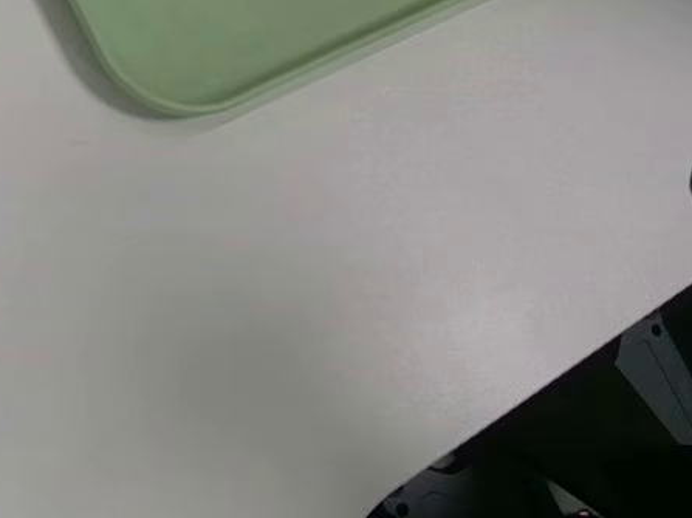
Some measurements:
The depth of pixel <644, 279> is 16.0 inches.
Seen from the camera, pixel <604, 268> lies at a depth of 15.7 inches.
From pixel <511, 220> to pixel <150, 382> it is 5.9 inches.
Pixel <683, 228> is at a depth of 16.5 inches.
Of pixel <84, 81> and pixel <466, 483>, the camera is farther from pixel <466, 483>.
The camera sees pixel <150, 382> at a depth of 12.5 inches.
